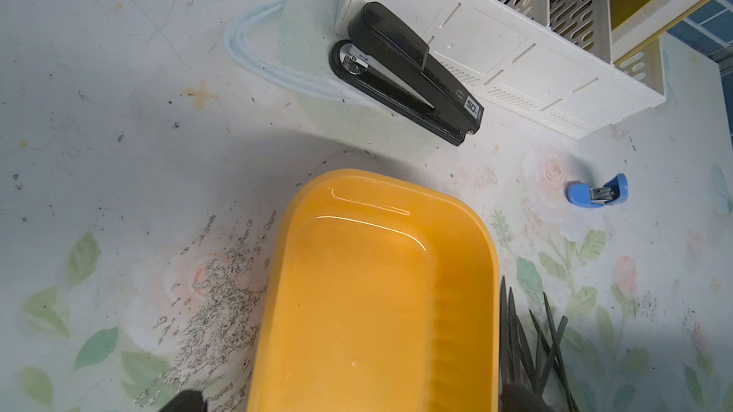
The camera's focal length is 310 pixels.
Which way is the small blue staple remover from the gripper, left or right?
right

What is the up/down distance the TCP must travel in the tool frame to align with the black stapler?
up: 5.8 cm

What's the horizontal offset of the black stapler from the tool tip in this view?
right: 5.6 cm

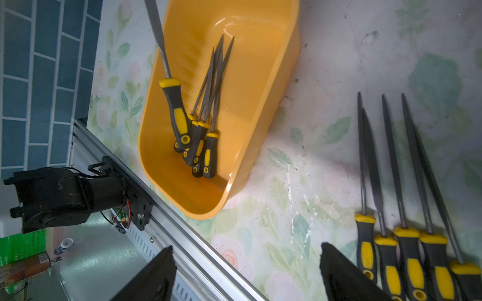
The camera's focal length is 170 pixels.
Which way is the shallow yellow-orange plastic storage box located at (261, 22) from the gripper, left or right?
right

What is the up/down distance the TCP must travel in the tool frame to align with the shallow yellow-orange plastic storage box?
up: 13.1 cm

